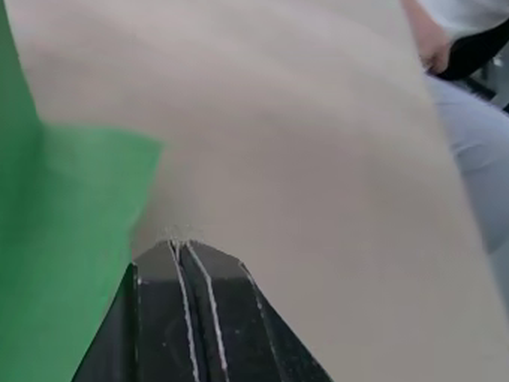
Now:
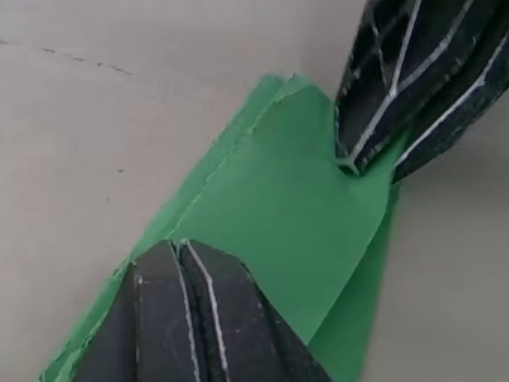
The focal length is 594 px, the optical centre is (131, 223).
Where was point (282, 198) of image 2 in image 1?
hidden
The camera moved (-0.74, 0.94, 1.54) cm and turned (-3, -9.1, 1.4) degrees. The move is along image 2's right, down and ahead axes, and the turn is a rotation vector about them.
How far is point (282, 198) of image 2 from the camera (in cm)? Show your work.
In image 1: hidden, so can't triangulate
Depth by eye ≈ 11.8 cm
